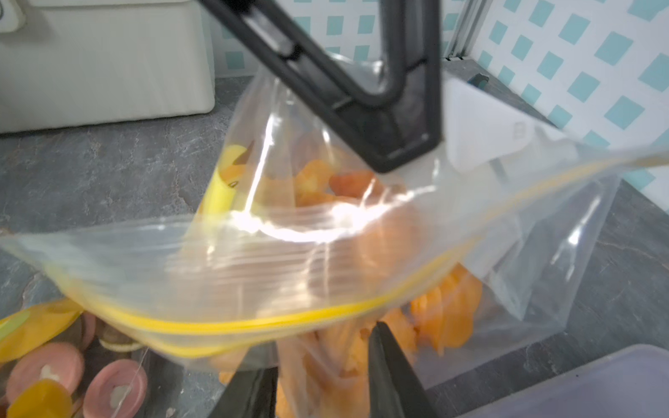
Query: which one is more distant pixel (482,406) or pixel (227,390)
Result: pixel (482,406)
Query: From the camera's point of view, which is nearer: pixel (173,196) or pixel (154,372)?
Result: pixel (154,372)
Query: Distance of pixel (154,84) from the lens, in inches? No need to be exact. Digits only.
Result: 12
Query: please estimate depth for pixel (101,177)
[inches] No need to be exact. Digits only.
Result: 11
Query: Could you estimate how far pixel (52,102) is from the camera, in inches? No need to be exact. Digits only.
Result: 11
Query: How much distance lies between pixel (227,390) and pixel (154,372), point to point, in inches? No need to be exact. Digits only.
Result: 6
